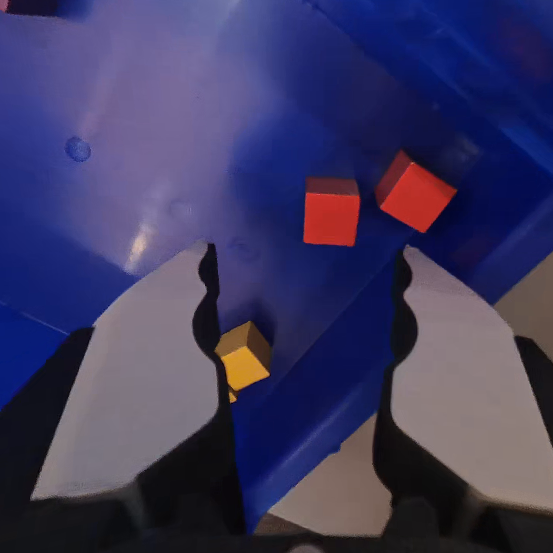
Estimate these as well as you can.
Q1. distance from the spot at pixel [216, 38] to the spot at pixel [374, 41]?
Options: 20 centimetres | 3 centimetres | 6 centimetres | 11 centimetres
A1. 6 centimetres

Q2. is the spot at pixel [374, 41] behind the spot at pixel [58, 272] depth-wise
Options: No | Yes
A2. No

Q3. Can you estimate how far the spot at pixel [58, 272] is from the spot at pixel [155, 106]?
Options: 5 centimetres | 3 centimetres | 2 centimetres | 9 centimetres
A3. 9 centimetres

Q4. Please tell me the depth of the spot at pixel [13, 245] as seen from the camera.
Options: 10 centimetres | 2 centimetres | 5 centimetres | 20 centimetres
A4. 20 centimetres

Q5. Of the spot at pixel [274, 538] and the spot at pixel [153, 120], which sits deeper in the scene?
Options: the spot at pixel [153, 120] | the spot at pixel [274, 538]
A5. the spot at pixel [153, 120]

